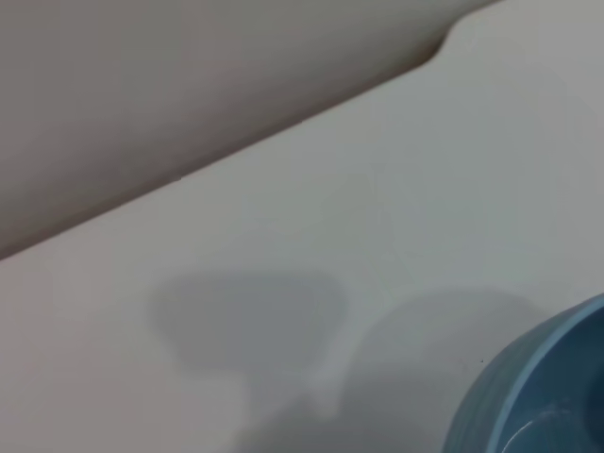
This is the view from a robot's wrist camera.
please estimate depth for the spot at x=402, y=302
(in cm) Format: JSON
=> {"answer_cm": 30.9}
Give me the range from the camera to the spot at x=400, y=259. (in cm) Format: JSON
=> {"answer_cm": 32.2}
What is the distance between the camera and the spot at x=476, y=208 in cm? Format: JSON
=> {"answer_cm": 34.1}
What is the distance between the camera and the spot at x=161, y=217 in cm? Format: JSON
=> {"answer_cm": 33.3}
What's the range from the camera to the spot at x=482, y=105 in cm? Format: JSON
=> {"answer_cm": 38.5}
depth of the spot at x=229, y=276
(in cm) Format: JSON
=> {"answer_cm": 31.4}
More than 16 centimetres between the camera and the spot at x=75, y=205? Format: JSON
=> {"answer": true}
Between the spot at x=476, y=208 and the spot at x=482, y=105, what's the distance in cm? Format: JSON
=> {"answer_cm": 8.4}
